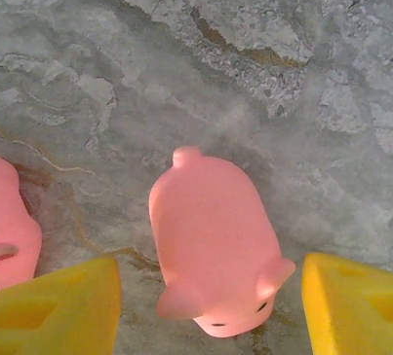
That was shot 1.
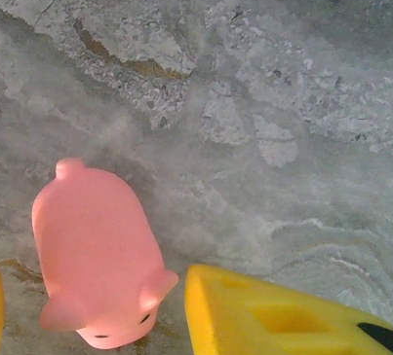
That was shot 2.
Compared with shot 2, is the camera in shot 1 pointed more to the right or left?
left
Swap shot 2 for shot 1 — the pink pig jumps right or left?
right
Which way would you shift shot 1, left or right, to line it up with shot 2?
left
